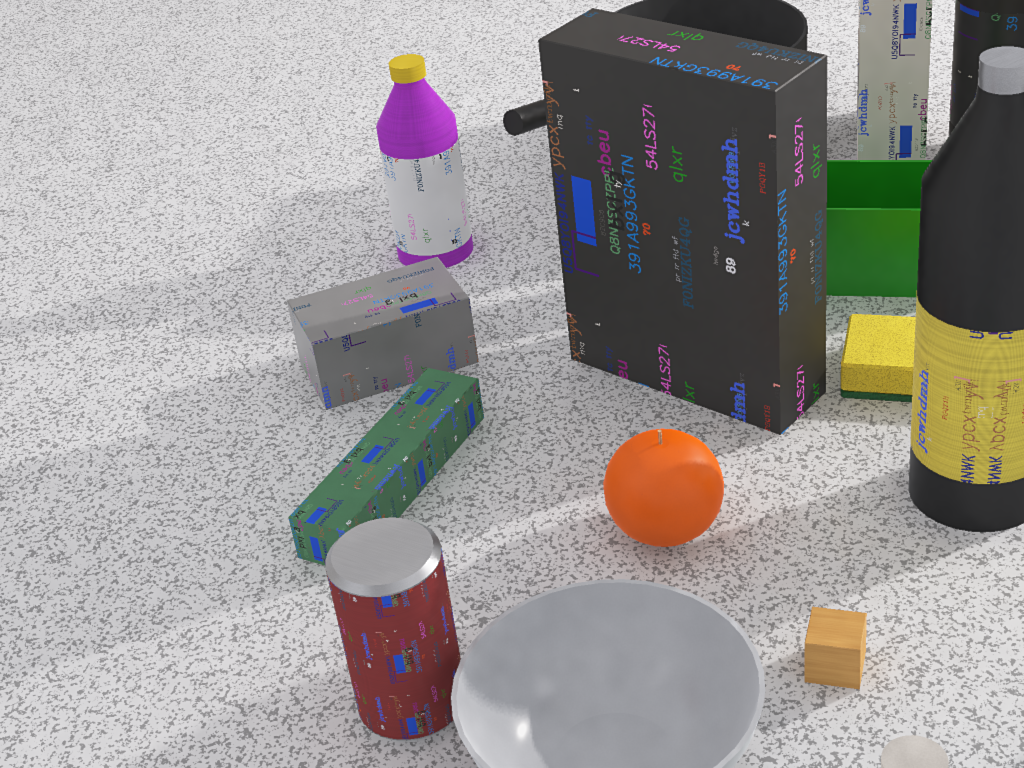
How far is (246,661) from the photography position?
1.008 meters

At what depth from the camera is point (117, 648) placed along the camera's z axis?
1031mm

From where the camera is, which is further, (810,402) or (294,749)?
(810,402)

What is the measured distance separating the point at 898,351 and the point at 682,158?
0.229 meters

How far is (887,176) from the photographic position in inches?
51.41

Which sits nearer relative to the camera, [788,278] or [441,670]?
[441,670]

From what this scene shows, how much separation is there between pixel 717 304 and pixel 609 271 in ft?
0.312

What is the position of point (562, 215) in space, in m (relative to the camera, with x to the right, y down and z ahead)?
(0.037, -0.124, 1.174)

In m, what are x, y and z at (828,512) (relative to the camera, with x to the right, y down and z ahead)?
(0.212, 0.086, 1.067)

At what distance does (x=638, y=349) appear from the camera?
1194 mm

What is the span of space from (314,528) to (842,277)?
0.487 meters

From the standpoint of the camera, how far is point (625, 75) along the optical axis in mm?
1065

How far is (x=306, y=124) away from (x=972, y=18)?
688 mm

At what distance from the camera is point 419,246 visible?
1.379 meters

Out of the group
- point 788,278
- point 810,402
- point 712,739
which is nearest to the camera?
point 712,739

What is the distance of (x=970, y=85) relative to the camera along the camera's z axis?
1.382 m

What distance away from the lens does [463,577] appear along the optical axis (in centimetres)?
105.2
